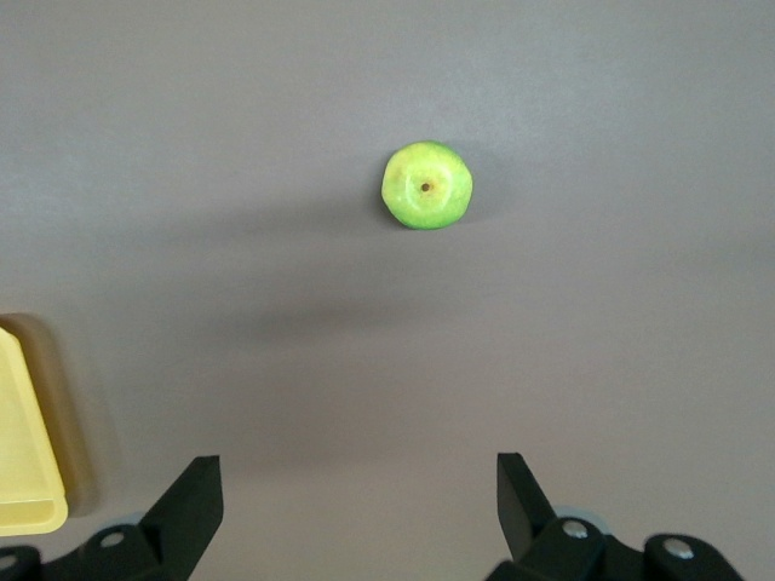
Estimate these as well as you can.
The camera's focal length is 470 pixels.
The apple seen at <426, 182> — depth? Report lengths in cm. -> Approximately 39.9 cm
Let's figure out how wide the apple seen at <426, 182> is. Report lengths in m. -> Approximately 0.075 m
